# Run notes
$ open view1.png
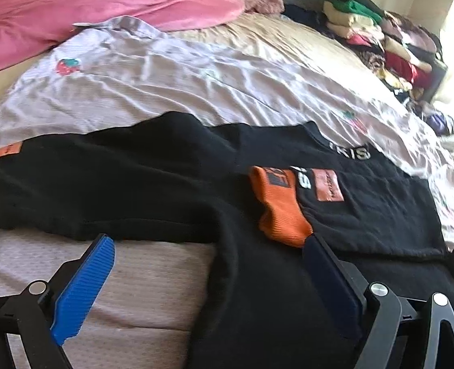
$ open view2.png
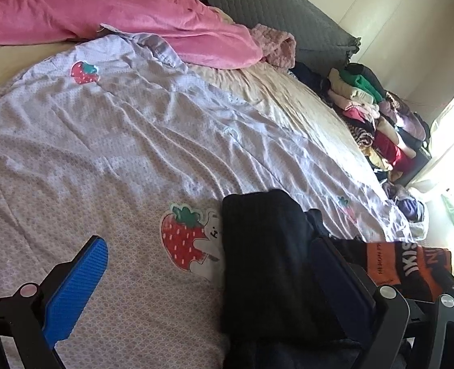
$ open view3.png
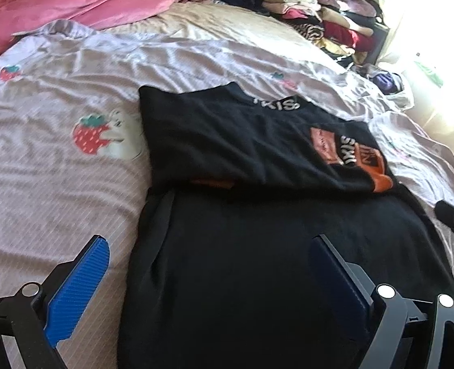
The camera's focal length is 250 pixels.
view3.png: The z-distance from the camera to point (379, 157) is 331mm.
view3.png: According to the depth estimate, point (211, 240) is 195mm from the camera.
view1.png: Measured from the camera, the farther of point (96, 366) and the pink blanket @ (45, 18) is the pink blanket @ (45, 18).
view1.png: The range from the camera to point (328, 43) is 1178mm.
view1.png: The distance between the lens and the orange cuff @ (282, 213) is 227mm.
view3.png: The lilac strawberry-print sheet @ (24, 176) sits 193mm from the camera.
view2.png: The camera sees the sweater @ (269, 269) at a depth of 224mm.
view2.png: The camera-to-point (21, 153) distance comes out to 182mm.
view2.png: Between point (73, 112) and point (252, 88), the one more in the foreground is point (73, 112).
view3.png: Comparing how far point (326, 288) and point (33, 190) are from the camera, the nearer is point (326, 288).
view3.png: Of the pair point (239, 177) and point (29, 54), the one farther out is point (29, 54).
